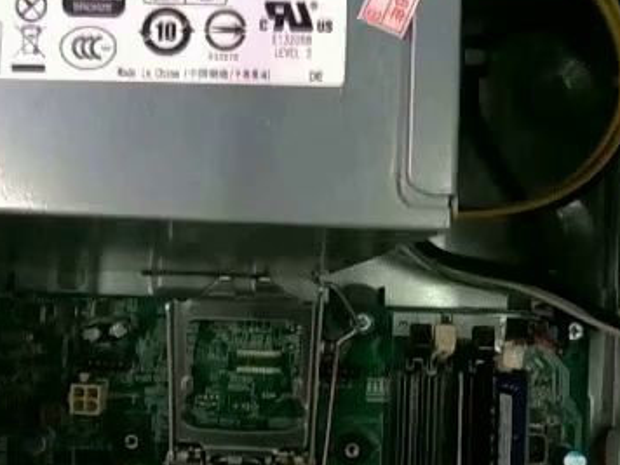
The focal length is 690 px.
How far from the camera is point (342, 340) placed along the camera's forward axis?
23.6 centimetres

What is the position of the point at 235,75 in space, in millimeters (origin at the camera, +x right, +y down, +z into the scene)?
(-10, -22, 97)

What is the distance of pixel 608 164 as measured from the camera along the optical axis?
10.14 inches

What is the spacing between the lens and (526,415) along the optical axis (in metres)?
0.208

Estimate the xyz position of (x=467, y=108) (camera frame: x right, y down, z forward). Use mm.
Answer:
(56, -44, 261)

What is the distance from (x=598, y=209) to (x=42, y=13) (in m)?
0.220

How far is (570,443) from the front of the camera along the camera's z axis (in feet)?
0.793

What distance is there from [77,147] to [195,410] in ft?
0.501

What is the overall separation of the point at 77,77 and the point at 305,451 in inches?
6.53

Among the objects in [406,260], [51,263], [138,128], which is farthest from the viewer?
[406,260]

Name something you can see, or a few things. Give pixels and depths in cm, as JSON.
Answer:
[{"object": "green motherboard", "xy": [20, 441], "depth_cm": 22.0}, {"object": "grey power supply", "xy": [74, 145], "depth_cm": 9.4}]

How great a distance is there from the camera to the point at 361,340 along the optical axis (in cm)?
23.8

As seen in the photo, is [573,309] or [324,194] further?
[573,309]

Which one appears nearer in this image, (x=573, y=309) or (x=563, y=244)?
(x=573, y=309)

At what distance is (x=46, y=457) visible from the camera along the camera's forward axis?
221mm

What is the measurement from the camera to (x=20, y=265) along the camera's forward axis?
227 millimetres

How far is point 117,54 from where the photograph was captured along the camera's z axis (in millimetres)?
96
